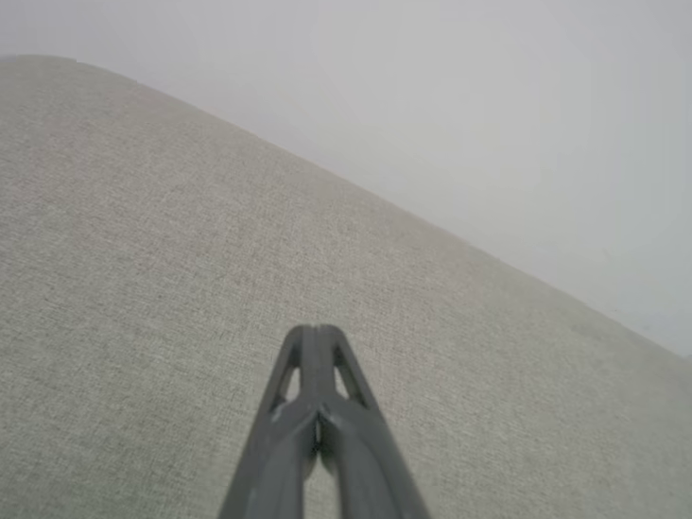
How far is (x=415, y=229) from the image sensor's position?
1.412ft

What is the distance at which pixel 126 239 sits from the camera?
0.804 ft

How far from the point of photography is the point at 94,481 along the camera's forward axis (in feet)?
0.507

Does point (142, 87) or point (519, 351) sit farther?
point (142, 87)

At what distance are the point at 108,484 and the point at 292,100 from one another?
519 mm

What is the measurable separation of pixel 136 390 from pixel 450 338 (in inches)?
7.86

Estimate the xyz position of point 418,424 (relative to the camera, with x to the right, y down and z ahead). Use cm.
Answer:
(3.7, 8.5, 23.8)

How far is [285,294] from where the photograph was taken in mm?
266

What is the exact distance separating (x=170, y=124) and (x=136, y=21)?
10.10 inches

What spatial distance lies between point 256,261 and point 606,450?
0.252 metres

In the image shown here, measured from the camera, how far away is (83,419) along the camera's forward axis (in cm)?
16.7

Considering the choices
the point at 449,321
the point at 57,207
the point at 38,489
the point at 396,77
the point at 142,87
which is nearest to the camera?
the point at 38,489

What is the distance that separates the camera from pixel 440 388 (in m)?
0.266

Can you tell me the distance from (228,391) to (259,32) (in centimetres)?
48.2

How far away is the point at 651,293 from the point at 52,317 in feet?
2.709

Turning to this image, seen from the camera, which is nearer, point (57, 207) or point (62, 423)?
point (62, 423)

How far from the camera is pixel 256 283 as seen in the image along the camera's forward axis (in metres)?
0.263

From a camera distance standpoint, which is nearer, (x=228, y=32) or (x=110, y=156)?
(x=110, y=156)

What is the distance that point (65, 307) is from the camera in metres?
0.196

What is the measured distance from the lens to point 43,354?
0.578 ft

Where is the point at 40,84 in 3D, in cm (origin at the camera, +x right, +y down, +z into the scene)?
(-25.3, -14.5, 36.0)

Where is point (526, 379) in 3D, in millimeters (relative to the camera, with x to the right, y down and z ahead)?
(119, 80, 312)

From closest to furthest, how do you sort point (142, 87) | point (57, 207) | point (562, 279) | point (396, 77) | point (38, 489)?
point (38, 489), point (57, 207), point (142, 87), point (396, 77), point (562, 279)
